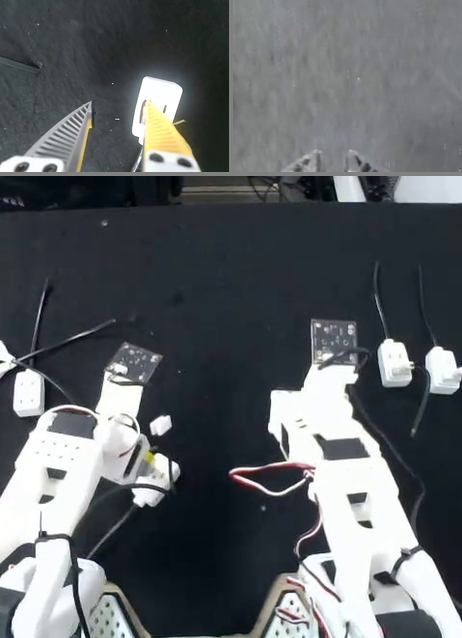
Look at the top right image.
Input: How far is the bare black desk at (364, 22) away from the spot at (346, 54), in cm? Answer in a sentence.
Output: The bare black desk at (364, 22) and the spot at (346, 54) sit about 1.9 cm from each other.
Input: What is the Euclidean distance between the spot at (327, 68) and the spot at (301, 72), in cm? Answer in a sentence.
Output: A straight line from the spot at (327, 68) to the spot at (301, 72) would be 1.3 cm long.
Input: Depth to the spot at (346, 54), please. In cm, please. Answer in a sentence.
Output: The camera sees the spot at (346, 54) at a depth of 18.6 cm.
